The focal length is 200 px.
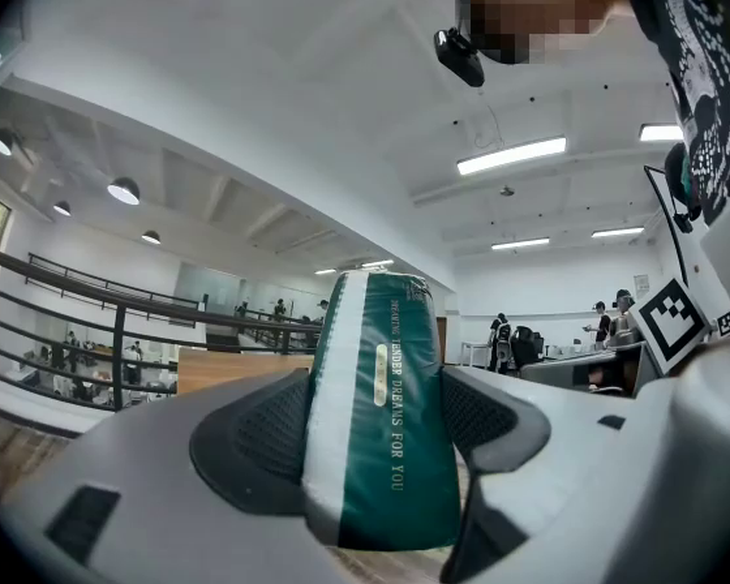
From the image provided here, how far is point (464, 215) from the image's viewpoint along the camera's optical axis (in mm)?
3763

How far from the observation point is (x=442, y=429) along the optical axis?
0.08m

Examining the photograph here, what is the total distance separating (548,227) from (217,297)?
949.7 centimetres

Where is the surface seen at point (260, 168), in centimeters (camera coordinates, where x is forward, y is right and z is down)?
(141.2, -92.3, -104.5)

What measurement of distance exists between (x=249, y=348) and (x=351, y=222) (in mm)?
1696

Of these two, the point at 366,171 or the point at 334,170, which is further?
the point at 366,171

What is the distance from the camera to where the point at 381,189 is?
273.9cm

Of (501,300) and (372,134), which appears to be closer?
(372,134)

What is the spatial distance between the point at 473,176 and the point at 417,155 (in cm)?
98.9

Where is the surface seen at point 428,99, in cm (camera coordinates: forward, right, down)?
(168.7, 74.6, -233.0)

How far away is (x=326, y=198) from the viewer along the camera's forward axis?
1.97 m

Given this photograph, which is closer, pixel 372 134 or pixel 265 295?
pixel 372 134

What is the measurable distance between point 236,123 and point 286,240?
5.13m

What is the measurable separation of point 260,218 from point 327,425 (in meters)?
6.08

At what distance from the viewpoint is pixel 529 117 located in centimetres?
146.6

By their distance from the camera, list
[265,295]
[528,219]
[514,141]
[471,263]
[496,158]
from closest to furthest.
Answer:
1. [496,158]
2. [514,141]
3. [528,219]
4. [471,263]
5. [265,295]

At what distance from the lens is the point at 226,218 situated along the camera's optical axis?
4.99 meters

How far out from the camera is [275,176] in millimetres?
1528

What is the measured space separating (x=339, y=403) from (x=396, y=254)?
9.811ft

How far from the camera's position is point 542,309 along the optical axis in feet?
12.46

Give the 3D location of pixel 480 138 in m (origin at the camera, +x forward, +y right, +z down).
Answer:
(2.046, 1.621, -2.152)

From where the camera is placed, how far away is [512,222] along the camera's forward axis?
3.56 meters

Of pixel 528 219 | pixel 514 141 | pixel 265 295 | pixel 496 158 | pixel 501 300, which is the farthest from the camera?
pixel 265 295
